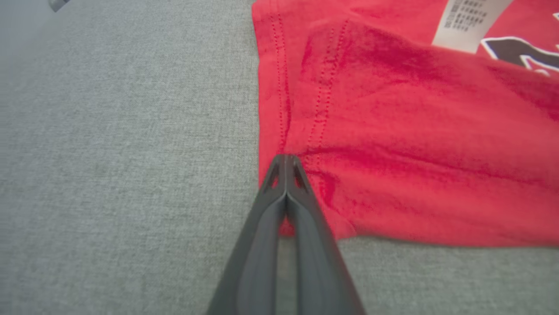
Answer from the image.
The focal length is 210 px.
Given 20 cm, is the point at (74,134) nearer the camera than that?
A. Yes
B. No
A
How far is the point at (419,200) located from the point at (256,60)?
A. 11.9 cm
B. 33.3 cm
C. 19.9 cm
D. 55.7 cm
A
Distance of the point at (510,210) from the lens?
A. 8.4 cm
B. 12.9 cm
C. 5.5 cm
A
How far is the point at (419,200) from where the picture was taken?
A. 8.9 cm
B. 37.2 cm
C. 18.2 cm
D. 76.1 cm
A
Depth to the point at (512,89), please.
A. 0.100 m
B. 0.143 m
A
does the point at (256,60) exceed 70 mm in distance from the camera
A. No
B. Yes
B
